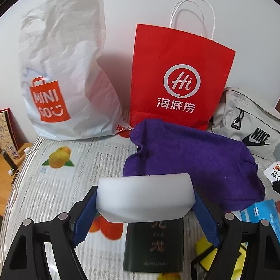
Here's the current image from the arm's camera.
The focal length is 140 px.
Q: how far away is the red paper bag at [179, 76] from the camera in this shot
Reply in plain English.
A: Relative to the camera, the red paper bag at [179, 76] sits at a depth of 27.6 cm.
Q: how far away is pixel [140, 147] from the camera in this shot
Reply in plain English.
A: Relative to the camera, pixel [140, 147] sits at a depth of 28.8 cm.
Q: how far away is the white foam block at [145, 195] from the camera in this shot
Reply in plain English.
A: Relative to the camera, the white foam block at [145, 195] sits at a depth of 9.8 cm.
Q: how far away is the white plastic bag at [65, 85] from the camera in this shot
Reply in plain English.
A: Relative to the camera, the white plastic bag at [65, 85] sits at a depth of 19.9 cm.
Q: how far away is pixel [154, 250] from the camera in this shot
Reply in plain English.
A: Relative to the camera, pixel [154, 250] sits at a depth of 13.2 cm.
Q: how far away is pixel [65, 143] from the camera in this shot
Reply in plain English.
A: Relative to the camera, pixel [65, 143] sits at a depth of 31.8 cm.
